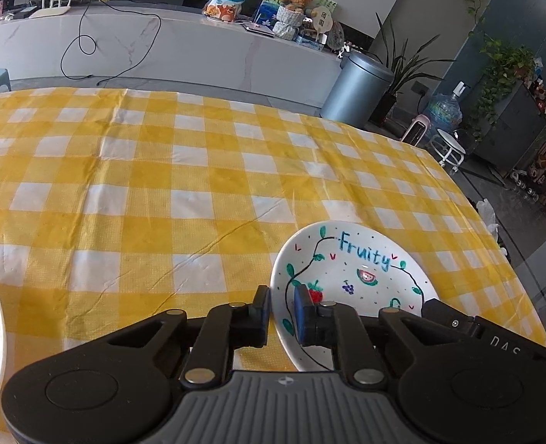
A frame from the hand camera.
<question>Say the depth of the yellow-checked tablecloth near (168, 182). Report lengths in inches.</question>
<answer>8.0 inches</answer>
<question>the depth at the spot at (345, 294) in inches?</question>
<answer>7.2 inches</answer>
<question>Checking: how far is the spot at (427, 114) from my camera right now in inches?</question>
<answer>72.5 inches</answer>
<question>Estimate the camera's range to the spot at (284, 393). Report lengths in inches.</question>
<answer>2.1 inches</answer>
